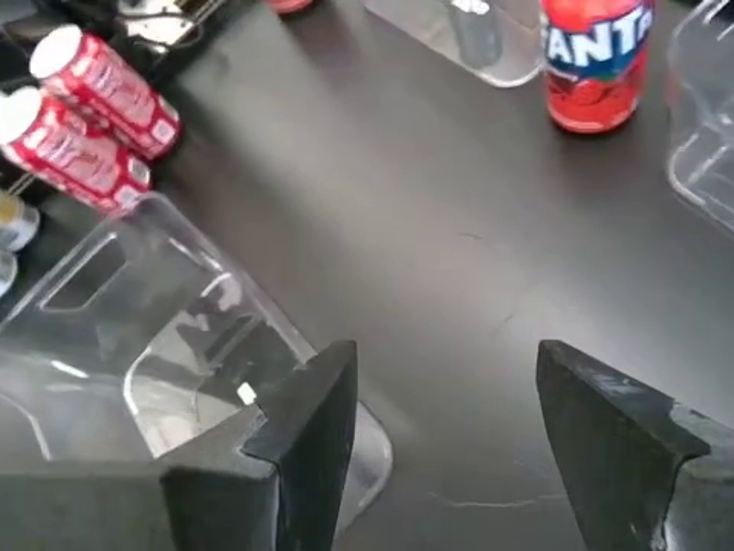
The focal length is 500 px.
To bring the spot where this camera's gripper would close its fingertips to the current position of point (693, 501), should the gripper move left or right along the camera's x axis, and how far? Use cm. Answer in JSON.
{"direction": "right", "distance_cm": 2.0}

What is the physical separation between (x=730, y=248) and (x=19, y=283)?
64.5 cm

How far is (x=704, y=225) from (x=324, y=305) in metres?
0.27

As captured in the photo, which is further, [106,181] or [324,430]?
[106,181]

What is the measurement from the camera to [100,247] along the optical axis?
36.5 cm

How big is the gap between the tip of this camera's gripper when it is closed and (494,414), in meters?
0.22

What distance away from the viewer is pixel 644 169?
335mm

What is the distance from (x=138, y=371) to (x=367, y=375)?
0.21 m

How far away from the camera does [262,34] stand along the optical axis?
1.837 ft

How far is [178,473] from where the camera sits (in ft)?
0.12

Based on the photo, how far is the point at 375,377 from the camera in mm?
351

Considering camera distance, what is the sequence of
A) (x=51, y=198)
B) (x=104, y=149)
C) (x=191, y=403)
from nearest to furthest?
(x=191, y=403) < (x=104, y=149) < (x=51, y=198)

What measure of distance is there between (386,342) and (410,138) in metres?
0.18

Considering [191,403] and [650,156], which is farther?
[191,403]

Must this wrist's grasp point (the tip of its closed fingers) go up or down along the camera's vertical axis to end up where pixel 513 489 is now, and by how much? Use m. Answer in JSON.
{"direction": "down", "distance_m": 0.108}

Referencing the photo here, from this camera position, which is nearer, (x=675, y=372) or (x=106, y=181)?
(x=675, y=372)

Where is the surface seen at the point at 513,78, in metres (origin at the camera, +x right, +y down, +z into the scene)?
(0.122, -0.163, 0.406)

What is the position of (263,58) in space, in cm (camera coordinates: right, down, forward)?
(-11.0, -23.2, 54.2)

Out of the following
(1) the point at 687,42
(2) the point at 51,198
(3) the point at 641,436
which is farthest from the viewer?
(2) the point at 51,198

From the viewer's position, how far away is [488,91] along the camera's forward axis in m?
0.41

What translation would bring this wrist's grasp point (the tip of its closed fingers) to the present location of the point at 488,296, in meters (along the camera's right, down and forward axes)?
(0.067, -0.005, 0.235)

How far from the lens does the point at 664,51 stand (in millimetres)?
365

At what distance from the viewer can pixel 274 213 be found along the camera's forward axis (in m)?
0.45

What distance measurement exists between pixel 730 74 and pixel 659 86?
0.05m

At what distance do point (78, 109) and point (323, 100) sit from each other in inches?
8.54

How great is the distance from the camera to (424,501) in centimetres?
30.7

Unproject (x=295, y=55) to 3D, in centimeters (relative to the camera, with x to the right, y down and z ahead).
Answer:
(-7.3, -22.8, 52.3)
